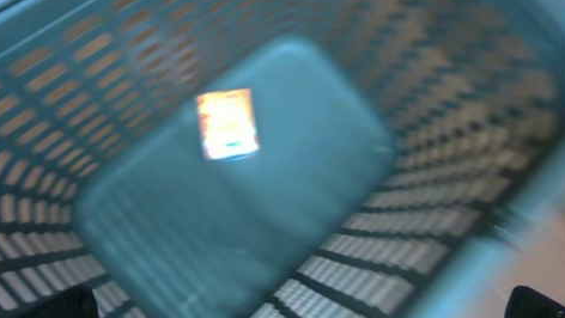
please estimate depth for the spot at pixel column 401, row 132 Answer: 47.5 centimetres
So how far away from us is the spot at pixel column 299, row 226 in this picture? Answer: 45.2 centimetres
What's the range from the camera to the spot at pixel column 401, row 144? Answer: 48.1 centimetres
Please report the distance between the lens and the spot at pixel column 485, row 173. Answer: 29.9 centimetres
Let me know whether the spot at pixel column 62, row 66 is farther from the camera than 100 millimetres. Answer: yes
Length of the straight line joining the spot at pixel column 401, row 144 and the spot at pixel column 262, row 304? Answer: 25.3 centimetres
